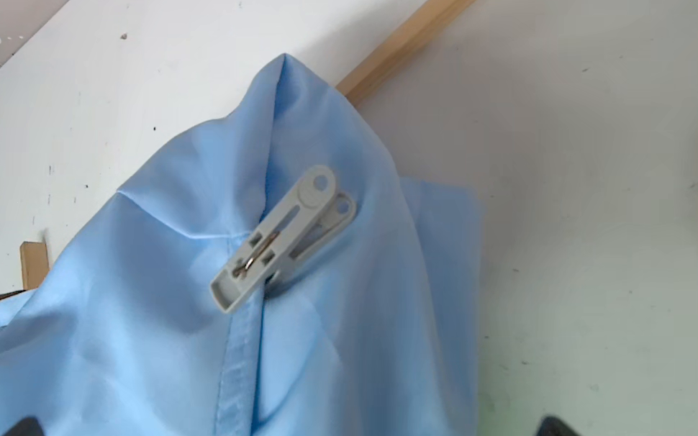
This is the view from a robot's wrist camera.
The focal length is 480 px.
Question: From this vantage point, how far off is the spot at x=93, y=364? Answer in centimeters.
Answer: Maybe 16.8 cm.

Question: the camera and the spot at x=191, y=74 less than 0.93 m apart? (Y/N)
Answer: Y

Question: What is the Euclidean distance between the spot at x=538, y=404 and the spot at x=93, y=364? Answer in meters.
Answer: Roughly 0.184 m.

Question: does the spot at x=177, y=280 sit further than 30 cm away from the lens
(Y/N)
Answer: N

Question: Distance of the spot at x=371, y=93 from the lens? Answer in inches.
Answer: Maybe 11.6 in.

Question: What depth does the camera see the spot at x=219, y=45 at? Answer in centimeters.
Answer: Around 38.4 cm.

